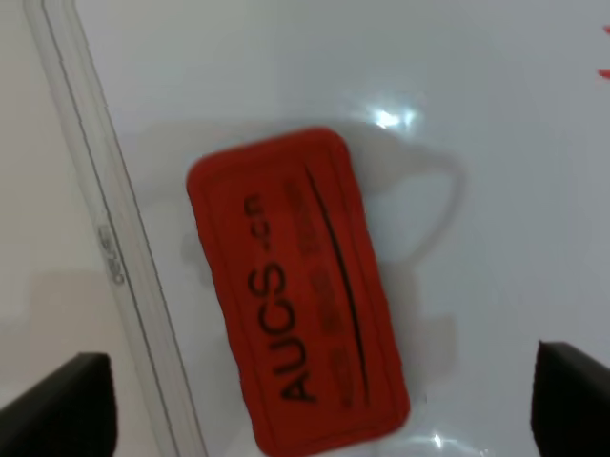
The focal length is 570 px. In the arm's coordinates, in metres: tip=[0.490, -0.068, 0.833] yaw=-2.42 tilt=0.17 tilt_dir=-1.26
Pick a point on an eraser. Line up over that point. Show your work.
Eraser: at (296, 296)
Spot straight below the gripper: (301, 269)
Offset right in the image ≈ -0.002 m
Offset up in the image ≈ -0.009 m
Image right, in the arm's axes = (cos(yaw), sin(yaw)) = (cos(-2.42), sin(-2.42)) = (-0.751, -0.661)
Image up, in the arm's axes = (-sin(yaw), cos(yaw)) = (0.661, -0.751)
Move = offset right × image right + offset up × image up = -0.002 × (-0.751, -0.661) + (-0.009) × (0.661, -0.751) = (-0.004, 0.008) m
Goal = tip + move = (0.490, -0.068) + (-0.004, 0.008) = (0.486, -0.060) m
Distance to move = √((-0.004)² + 0.008²) = 0.009 m
Lined up before moving (within 0.02 m)? 0.009 < 0.02, so yes
